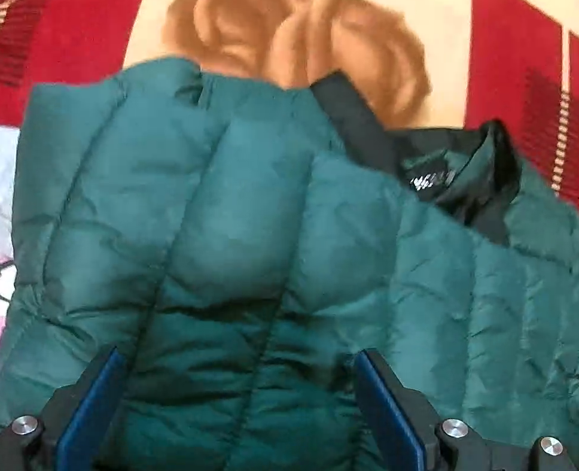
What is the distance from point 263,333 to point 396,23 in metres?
0.268

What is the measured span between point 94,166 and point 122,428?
0.109 m

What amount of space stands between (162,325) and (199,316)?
14 mm

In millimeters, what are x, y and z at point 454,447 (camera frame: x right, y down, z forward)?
(39, 46, 67)

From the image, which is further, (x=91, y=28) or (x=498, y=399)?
(x=91, y=28)

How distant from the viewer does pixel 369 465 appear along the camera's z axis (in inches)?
4.70

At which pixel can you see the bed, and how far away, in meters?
[511, 51], 0.282 meters

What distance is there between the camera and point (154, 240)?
0.140 metres

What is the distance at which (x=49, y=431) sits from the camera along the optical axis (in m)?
0.061

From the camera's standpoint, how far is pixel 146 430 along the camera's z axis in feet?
0.365

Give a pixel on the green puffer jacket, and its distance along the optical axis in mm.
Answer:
[243,243], 147 mm

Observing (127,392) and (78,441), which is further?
(127,392)

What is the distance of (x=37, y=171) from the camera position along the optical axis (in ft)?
0.461

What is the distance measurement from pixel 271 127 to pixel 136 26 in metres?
0.149

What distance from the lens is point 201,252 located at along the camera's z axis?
0.142 meters

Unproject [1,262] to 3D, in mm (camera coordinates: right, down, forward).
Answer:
(-184, 14, 185)

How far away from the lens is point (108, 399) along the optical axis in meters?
0.089

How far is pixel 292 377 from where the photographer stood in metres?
0.132

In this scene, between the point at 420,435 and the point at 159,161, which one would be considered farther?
the point at 159,161
